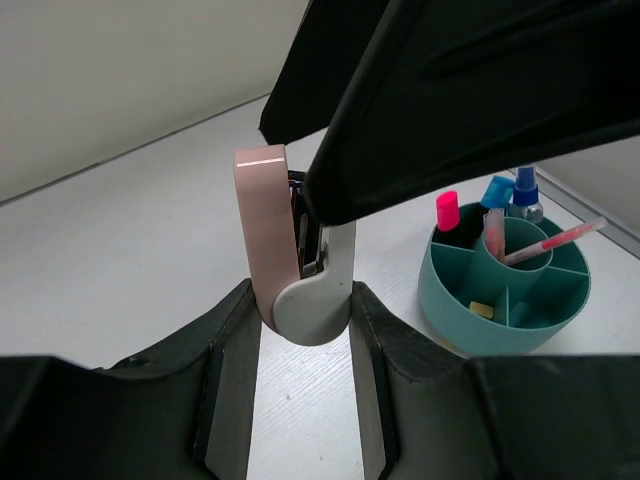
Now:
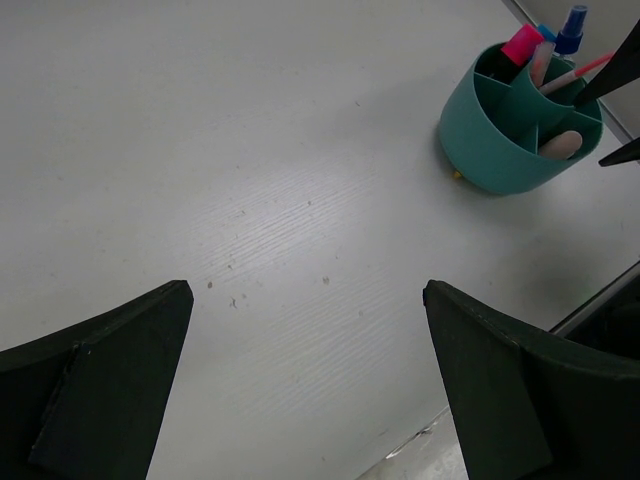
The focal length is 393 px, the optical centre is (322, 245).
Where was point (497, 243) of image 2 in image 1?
hidden
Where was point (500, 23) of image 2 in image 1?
hidden
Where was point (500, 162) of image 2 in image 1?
[480, 335]
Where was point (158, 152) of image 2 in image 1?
hidden
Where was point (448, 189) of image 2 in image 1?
hidden
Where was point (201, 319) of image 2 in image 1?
out of view
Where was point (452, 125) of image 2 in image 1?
[427, 296]
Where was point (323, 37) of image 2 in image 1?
hidden
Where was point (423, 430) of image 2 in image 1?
out of view
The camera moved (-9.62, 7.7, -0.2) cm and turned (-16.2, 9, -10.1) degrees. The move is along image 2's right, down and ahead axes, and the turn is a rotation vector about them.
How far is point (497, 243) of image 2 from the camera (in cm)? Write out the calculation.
Same point in image 1: hidden, so can't triangulate
Estimated depth ≈ 43.4 cm
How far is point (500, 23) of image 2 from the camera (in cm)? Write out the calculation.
Same point in image 1: hidden, so can't triangulate
Estimated depth ≈ 56.9 cm
